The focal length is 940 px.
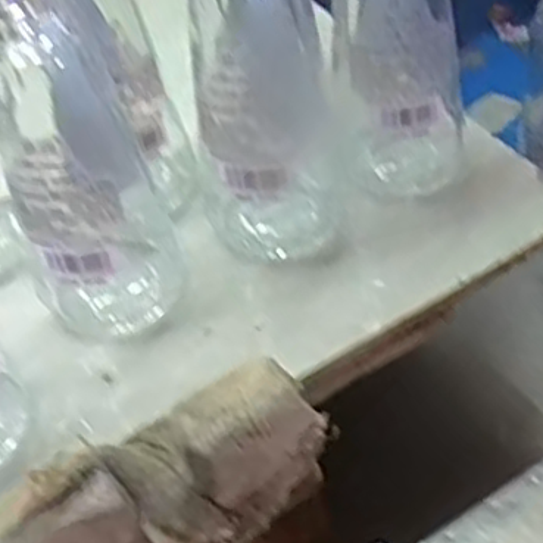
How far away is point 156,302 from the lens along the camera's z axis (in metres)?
0.44

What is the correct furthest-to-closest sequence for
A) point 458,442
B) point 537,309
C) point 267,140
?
point 458,442, point 537,309, point 267,140

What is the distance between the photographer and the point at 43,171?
14.62 inches

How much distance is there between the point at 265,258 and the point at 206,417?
0.11 meters

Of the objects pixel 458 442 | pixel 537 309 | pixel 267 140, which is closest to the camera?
pixel 267 140

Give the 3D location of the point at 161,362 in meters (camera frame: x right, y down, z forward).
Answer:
(-0.049, 0.041, 0.424)

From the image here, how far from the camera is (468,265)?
1.445 ft

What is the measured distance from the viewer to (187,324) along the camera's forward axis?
0.44 meters

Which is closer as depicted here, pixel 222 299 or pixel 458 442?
pixel 222 299

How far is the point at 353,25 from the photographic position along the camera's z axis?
42.3 cm

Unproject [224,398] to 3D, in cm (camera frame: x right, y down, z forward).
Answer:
(-1.8, 4.9, 36.8)

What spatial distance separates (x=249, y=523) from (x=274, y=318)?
94mm

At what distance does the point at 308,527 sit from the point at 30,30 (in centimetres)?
24.4

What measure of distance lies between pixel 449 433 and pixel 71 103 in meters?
0.41

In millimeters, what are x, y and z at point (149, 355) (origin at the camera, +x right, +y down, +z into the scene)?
(-55, 38, 429)

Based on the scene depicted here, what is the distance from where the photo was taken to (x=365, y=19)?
0.41 m

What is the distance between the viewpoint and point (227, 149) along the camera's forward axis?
0.41 meters

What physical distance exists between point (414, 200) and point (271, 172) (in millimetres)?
90

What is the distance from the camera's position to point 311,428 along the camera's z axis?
1.226 feet

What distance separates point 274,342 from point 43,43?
161mm

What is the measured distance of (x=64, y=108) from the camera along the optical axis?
0.39m

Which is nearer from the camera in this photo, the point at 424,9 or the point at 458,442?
the point at 424,9
